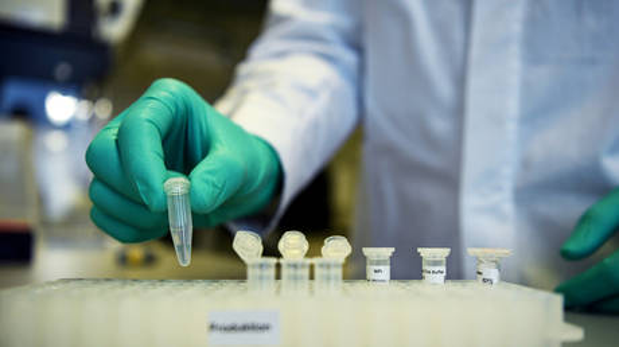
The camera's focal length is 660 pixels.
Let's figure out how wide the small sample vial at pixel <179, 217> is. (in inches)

0.4 in

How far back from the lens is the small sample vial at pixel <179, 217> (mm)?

310 mm

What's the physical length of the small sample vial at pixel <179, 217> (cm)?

4.1 cm

